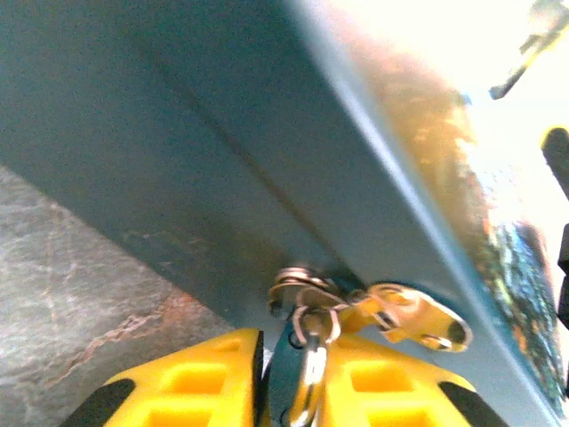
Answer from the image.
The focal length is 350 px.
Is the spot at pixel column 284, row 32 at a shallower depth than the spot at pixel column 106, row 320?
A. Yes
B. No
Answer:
A
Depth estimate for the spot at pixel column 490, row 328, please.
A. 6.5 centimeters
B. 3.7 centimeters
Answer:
A
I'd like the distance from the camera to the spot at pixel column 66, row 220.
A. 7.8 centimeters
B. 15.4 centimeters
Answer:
A
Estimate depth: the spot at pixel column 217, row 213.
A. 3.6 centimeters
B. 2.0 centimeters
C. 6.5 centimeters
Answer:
C
